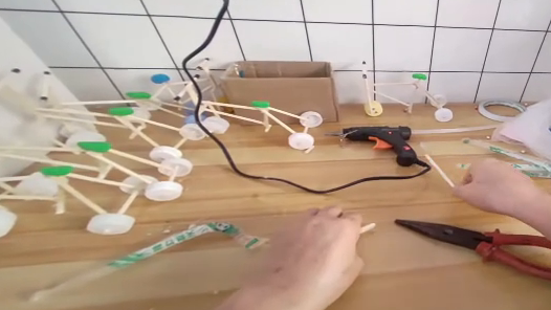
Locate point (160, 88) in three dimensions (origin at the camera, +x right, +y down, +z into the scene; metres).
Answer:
(-0.159, -0.135, 0.629)

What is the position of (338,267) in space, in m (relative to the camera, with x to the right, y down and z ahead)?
(0.045, 0.115, 0.261)

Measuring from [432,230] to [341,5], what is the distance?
44.0 cm

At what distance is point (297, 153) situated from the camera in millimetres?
507

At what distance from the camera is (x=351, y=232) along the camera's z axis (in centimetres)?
27.6

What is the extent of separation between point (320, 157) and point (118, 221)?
219mm

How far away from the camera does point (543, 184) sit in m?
0.341

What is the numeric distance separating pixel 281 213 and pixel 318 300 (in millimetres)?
160

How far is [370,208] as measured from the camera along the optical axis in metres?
0.376

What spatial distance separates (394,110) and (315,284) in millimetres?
440

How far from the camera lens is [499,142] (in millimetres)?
428

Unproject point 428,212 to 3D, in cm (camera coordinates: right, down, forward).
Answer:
(15.8, 8.8, 34.0)

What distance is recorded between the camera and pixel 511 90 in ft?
1.729

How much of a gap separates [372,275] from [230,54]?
0.482 meters

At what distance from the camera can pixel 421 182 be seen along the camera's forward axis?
414 millimetres

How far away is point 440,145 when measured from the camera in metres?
0.454

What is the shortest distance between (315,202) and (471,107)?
381 mm

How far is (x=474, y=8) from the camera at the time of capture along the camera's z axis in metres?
0.436
